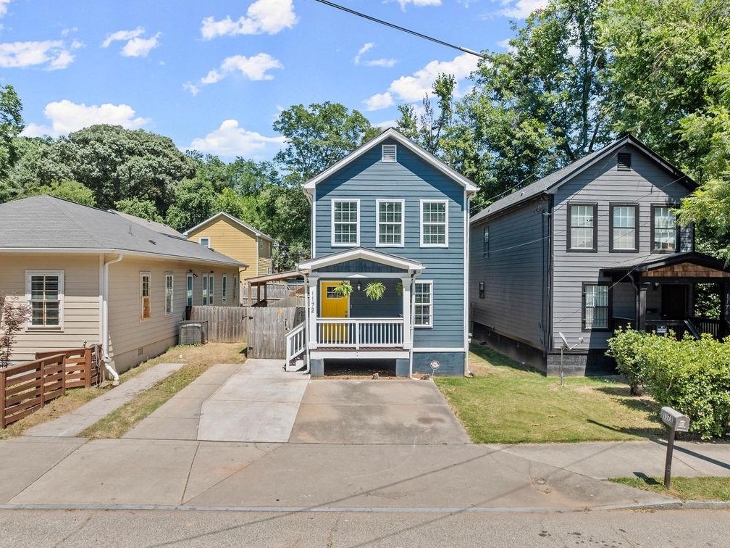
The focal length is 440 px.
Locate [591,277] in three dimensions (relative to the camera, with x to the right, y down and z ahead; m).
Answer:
(7.53, 0.11, 14.69)

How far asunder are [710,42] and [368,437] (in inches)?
741

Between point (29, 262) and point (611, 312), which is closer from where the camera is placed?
point (29, 262)

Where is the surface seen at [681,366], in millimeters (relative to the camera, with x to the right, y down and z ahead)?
(5850, 1708, 8169)

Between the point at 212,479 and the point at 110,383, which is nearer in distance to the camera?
the point at 212,479

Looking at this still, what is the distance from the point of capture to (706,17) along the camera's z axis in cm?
1387

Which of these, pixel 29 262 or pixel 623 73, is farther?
pixel 623 73

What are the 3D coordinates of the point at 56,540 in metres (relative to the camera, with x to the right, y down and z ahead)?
(-3.43, 2.96, 4.94)

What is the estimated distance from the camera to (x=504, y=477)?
674 centimetres

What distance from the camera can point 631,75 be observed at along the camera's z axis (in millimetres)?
19577

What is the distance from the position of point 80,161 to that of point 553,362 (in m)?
50.7

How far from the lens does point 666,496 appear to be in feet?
20.2

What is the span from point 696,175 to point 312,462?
2015 centimetres

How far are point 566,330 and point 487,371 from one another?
2916 mm

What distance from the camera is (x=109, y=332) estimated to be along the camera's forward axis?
1229 centimetres

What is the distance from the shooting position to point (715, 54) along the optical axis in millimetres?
16152

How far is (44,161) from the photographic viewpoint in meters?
45.8

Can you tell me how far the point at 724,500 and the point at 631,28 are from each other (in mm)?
19778

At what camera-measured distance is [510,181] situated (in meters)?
29.2

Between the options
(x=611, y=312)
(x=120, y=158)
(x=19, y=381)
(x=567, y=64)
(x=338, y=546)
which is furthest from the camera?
(x=120, y=158)

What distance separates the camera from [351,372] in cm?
1383

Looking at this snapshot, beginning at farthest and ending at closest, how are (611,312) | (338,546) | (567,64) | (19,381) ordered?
1. (567,64)
2. (611,312)
3. (19,381)
4. (338,546)

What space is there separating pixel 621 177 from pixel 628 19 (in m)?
9.03
